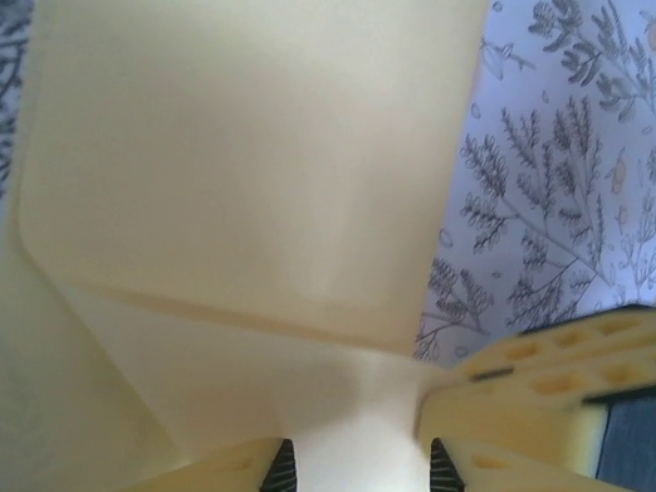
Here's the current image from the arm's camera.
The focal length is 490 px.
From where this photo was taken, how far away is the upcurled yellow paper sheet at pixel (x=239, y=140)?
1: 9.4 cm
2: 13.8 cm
1
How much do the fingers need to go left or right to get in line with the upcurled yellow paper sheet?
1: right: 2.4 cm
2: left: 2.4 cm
2
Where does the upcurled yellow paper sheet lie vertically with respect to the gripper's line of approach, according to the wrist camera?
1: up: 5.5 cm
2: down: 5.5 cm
1
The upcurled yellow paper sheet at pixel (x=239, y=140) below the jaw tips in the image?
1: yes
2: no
2
